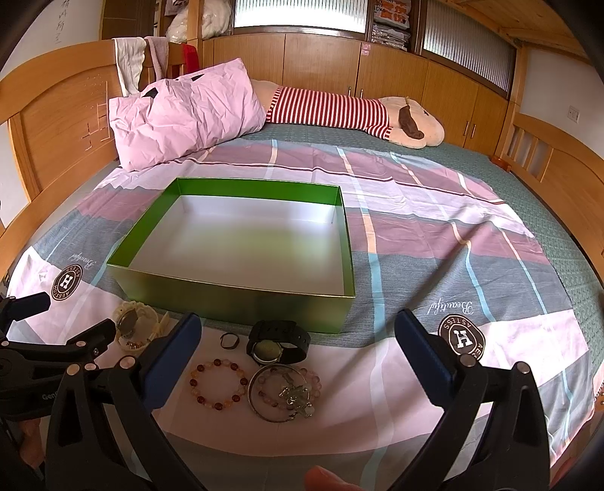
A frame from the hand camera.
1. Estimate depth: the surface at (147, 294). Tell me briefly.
Estimated at 22.6 cm.
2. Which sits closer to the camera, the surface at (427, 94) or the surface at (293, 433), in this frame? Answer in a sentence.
The surface at (293, 433) is the nearer one.
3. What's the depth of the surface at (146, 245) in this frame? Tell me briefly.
28.0 cm or so.
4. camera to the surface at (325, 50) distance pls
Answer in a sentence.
The depth is 85.0 cm.
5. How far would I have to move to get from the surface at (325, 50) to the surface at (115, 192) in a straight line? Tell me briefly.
110.9 cm
